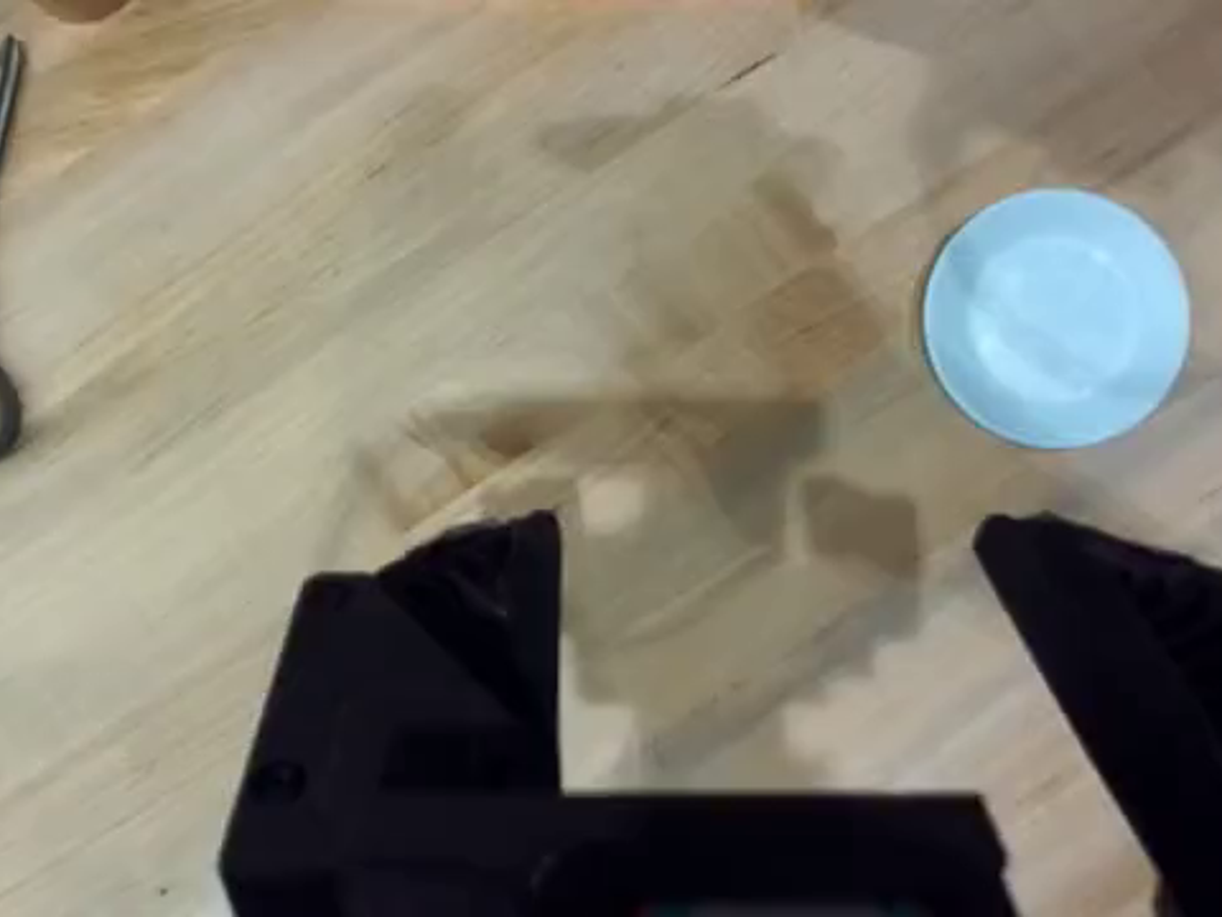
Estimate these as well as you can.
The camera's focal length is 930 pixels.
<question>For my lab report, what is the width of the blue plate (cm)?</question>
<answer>Looks like 11.7cm.</answer>
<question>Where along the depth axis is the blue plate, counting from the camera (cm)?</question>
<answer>Estimated at 41.1cm.</answer>
